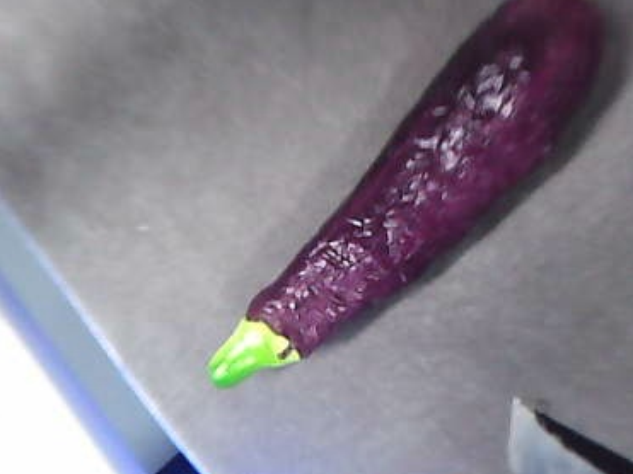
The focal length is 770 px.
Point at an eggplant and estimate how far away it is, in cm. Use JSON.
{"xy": [434, 171], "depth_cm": 24.3}
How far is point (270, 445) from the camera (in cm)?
28.4
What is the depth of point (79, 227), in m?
0.32
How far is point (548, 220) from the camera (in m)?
0.26
